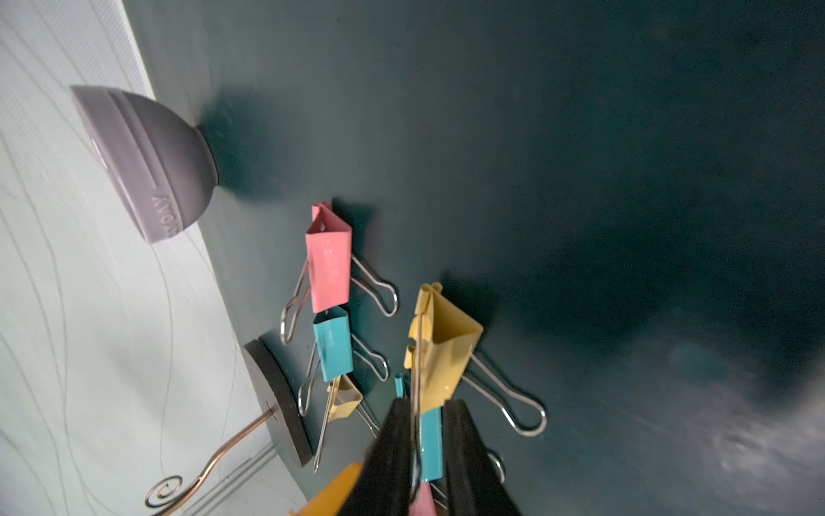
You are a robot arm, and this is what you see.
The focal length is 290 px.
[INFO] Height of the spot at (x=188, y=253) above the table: 17 mm
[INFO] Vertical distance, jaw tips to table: 35 mm
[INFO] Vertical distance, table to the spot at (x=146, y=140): 44 mm
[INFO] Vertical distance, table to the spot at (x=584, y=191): 0 mm
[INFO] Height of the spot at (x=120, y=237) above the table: 81 mm
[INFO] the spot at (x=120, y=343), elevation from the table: 137 mm
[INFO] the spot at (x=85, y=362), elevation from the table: 179 mm
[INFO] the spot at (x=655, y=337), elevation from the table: 0 mm
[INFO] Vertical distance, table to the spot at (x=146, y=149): 47 mm
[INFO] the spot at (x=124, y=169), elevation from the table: 63 mm
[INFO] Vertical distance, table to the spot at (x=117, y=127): 56 mm
